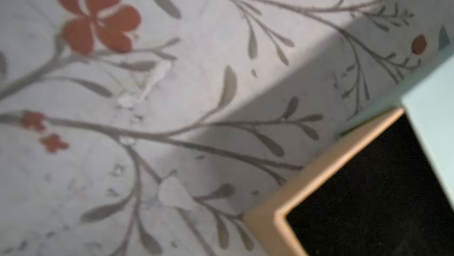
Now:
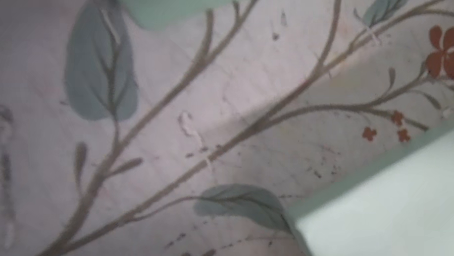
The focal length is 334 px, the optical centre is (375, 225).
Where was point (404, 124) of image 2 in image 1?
[48, 127]
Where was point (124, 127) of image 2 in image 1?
out of view
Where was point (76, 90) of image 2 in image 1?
out of view
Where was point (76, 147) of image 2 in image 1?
out of view
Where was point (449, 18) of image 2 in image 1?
out of view
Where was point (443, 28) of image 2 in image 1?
out of view
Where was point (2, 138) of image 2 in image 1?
out of view
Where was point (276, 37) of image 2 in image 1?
out of view
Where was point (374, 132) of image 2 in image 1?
out of view
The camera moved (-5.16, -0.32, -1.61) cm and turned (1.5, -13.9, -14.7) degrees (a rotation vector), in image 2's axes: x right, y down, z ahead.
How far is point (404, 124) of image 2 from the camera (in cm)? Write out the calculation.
Match in image 1: (48, 127)
Lens distortion: small, but non-square pixels can throw off triangulation
Estimated depth ≈ 10.0 cm
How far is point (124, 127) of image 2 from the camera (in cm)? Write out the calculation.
Match in image 1: out of view, so can't triangulate
Estimated depth ≈ 7.8 cm
